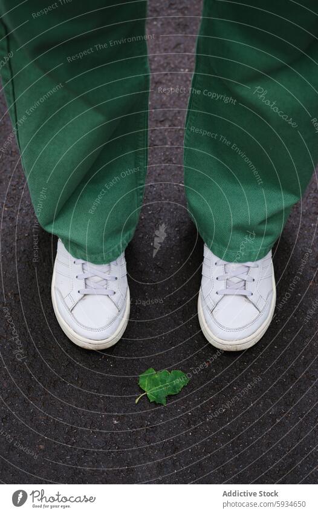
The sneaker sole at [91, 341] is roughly 10.2 centimetres across.
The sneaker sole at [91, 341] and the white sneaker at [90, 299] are 5.8 centimetres apart.
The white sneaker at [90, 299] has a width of 10.7 centimetres.
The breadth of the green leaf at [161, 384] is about 4.6 centimetres.
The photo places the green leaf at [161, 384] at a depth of 109.5 centimetres.
